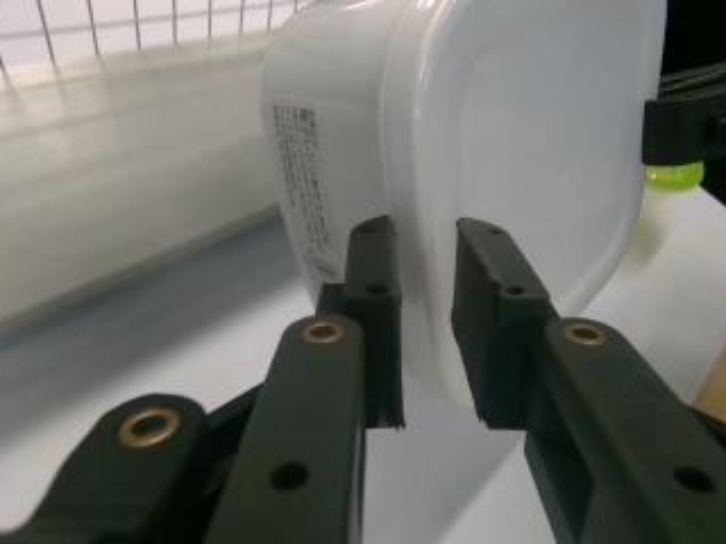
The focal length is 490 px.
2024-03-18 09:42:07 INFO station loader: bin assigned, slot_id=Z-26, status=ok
> So how far away from us is point (x=497, y=402) in this picture?
~0.086 m
> Okay, the printed label at (x=302, y=159) versus point (x=495, y=298): which one's closer to the camera?
point (x=495, y=298)
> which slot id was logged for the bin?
Z-26
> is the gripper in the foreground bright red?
no, the gripper is black.
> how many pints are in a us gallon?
8 pints
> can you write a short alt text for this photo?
a black robot gripper closes around the edge of a white plastic container above a pale surface.
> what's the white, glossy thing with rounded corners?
a plastic container
> i need the depth for point (x=216, y=94)
~0.317 m
